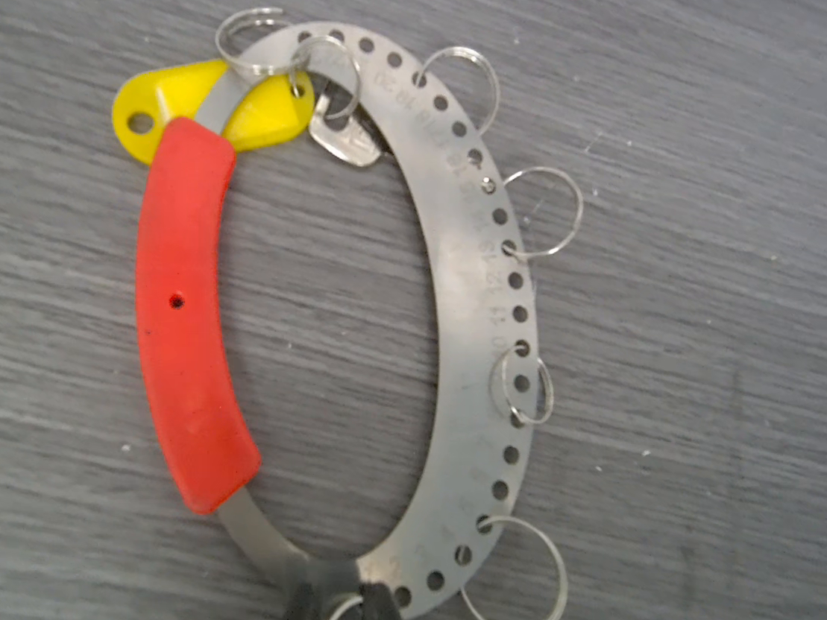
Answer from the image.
Operator: Scanning this photo from bottom to top, which of the red sleeve at (184,311) or the silvery key at (348,140) do you reach last?
A. the red sleeve
B. the silvery key
Robot: B.
Operator: If the silvery key at (348,140) were pushed straight away from the red sleeve at (184,311), which way would it move from the camera's view, left or right?
A. right
B. left
Robot: A.
Operator: If the red sleeve at (184,311) were moved halfway toward the silvery key at (348,140), would it then be right of the silvery key at (348,140) in the camera's view?
A. no
B. yes
Robot: A.
Operator: If a loop walks image rows from top to bottom, which of the silvery key at (348,140) or the red sleeve at (184,311) does it hit last?
A. the red sleeve
B. the silvery key
Robot: A.
Operator: Suppose a robot drags the yellow tag at (158,101) a little to the right. Relative to the image, is that toward the centre or away from the centre?
A. away from the centre
B. toward the centre
Robot: B.
